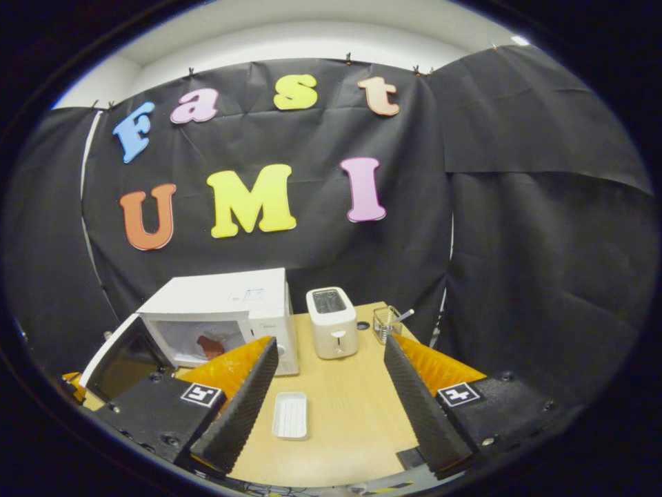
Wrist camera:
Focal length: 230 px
Operator: What's the distance between pixel (383, 256) and the white toaster at (331, 322)?
Robot: 53.3 cm
Operator: What is the direct line distance between pixel (392, 205) and pixel (294, 178)?
Robot: 44.8 cm
Operator: how far pixel (275, 172) from pixel (298, 389)
Robot: 87.6 cm
